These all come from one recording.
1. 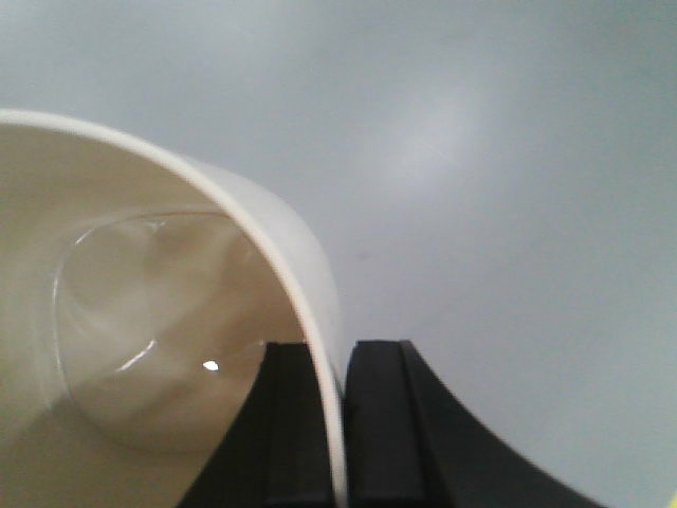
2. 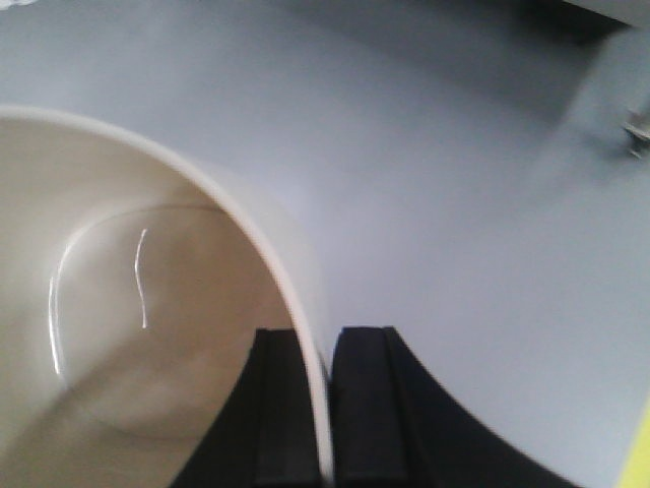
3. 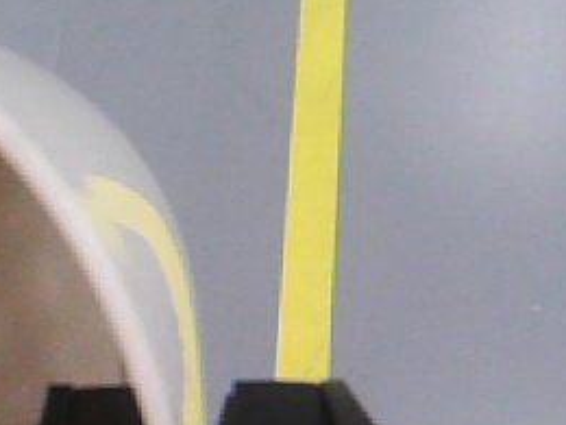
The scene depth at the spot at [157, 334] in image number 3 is 4 in.
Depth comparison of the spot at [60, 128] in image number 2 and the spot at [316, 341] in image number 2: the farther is the spot at [60, 128] in image number 2.
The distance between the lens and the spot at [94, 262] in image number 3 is 4 in.
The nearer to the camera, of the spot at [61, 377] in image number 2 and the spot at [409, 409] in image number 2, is the spot at [409, 409] in image number 2.
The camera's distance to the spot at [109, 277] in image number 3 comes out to 4 in.
